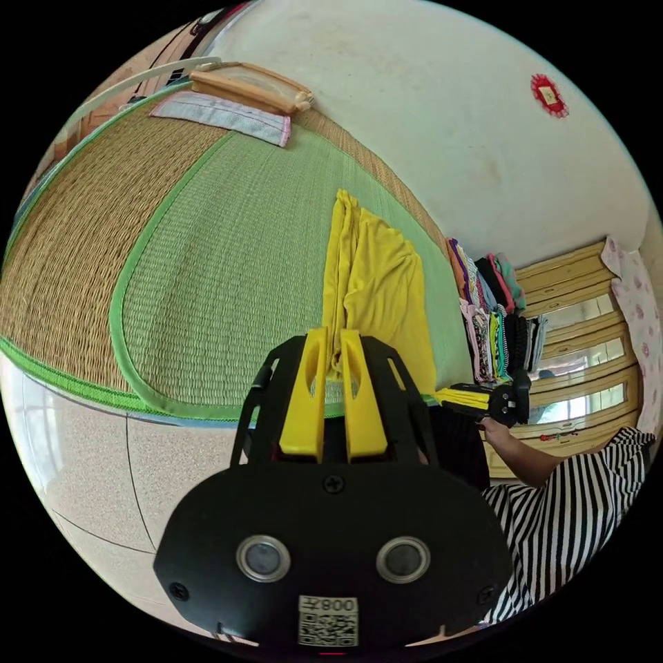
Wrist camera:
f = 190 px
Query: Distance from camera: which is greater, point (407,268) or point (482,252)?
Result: point (482,252)
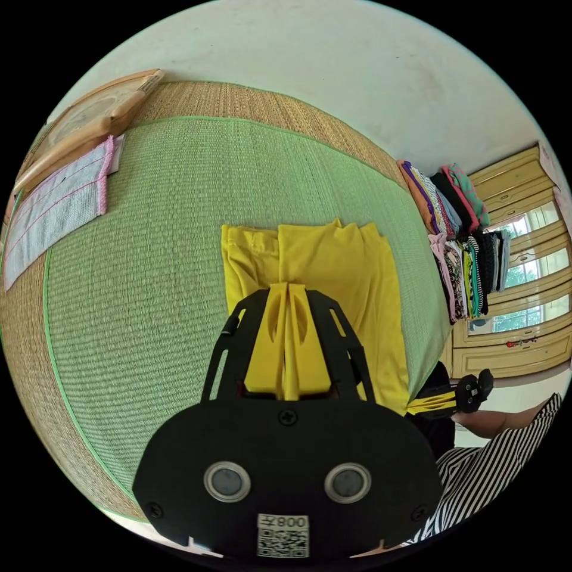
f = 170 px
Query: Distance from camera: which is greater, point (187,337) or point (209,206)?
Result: point (209,206)
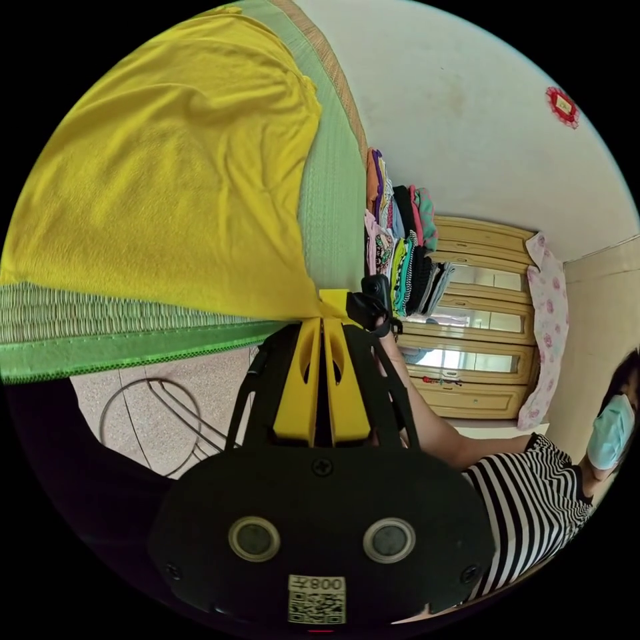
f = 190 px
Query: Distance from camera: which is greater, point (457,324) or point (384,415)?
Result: point (457,324)
